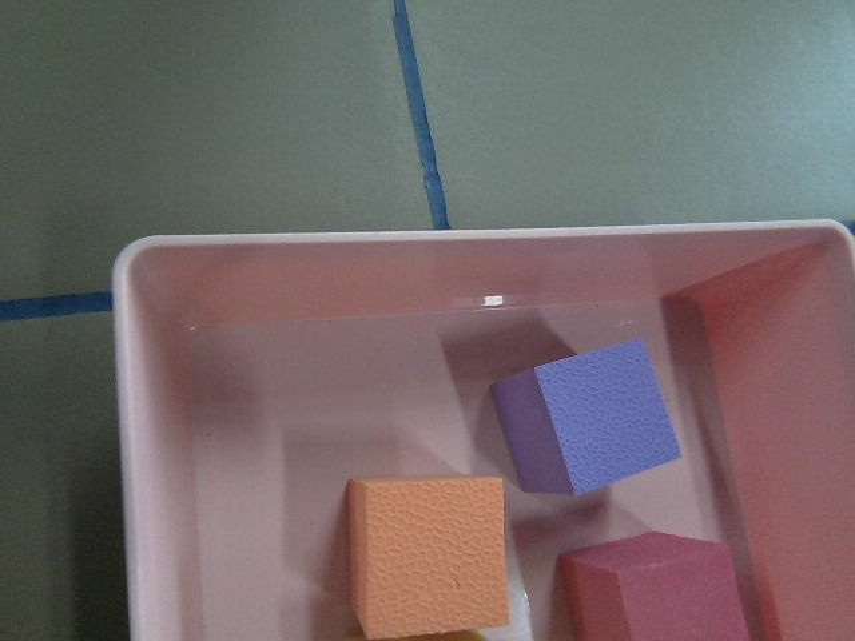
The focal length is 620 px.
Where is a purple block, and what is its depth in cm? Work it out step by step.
Position in the image: (588, 415)
Opposite edges: (507, 448), (662, 396)
Size in pixels = √((662 − 507)² + (448 − 396)²) = 163 px
Actual size ≈ 8.3 cm
Distance = focal length × actual size / size in pixels = 620 × 8.3 / 163 = 31.6 cm
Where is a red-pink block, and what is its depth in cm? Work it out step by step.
Position in the image: (655, 588)
Opposite edges: (565, 586), (736, 586)
Size in pixels = 736 − 565 = 171 px
Actual size ≈ 8.1 cm
Distance = focal length × actual size / size in pixels = 620 × 8.1 / 171 = 29.4 cm
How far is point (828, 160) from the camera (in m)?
0.44
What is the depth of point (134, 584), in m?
0.20
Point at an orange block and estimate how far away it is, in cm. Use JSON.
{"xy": [428, 553], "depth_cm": 26.0}
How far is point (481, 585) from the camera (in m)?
0.26
